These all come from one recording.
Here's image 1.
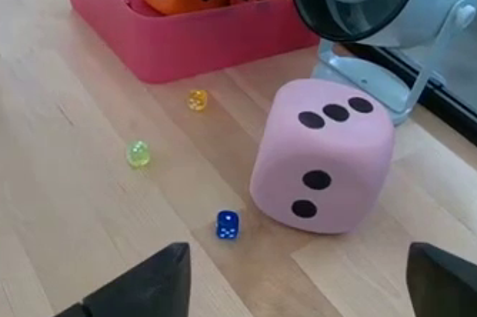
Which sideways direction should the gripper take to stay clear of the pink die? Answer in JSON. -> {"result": "left"}
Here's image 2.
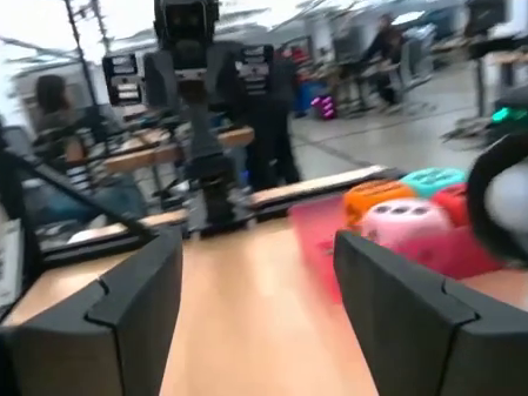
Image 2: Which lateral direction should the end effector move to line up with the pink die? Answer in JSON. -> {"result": "right"}
